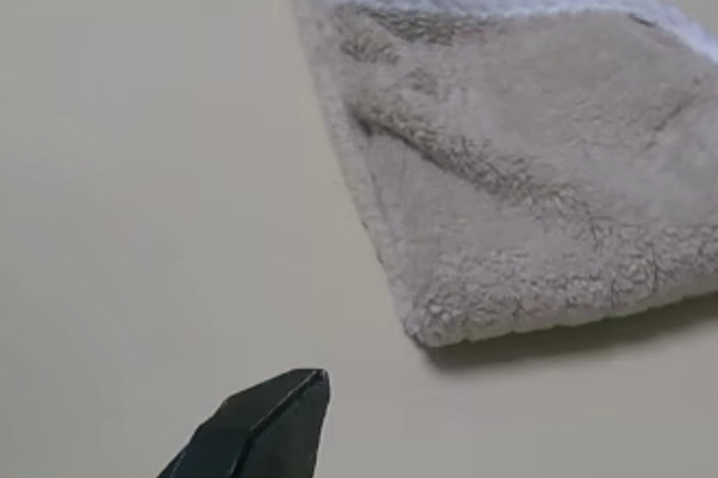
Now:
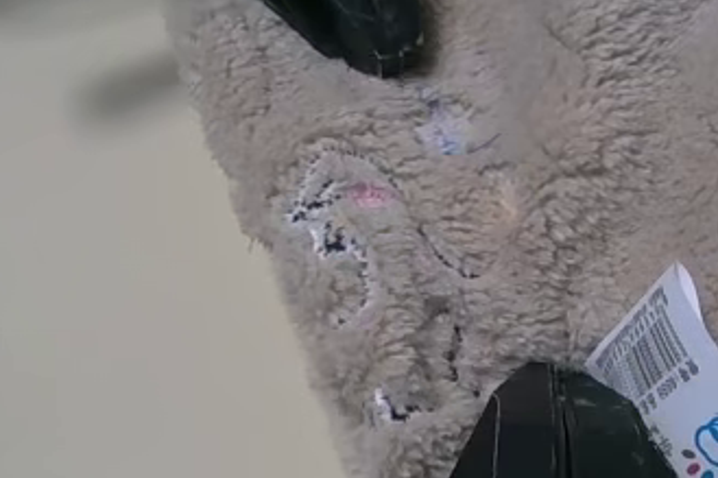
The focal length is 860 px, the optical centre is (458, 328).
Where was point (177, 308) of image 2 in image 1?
[203, 73]
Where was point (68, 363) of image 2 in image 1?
[146, 87]
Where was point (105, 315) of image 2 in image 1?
[165, 72]
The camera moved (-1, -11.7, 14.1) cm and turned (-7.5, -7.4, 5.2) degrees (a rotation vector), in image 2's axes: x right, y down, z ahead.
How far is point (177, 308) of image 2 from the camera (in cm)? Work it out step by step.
Match in image 1: (203, 73)
Lens distortion: small
Without the rotation = (203, 73) rotated by (7.5, 7.4, -5.2) degrees = (284, -25)
Shift in y = -25 - 308 = -333 px
Pixels from centre = -25 - 328 = -353 px
Depth = (focal length · move down - pixels from centre · move ahead) / shift = (860 · (-11.7) - (-353) · 14.1) / (-333) = (-10062 - (-4977.3)) / (-333) = -5084.7 / (-333) = 15.3 cm
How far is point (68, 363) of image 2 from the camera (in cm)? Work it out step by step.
Match in image 1: (146, 87)
Lens distortion: small
Without the rotation = (146, 87) rotated by (7.5, 7.4, -5.2) degrees = (231, -2)
Shift in y = -2 - 363 = -365 px
Pixels from centre = -2 - 328 = -330 px
Depth = (focal length · move down - pixels from centre · move ahead) / shift = (860 · (-11.7) - (-330) · 14.1) / (-365) = (-10062 - (-4653)) / (-365) = -5409 / (-365) = 14.8 cm
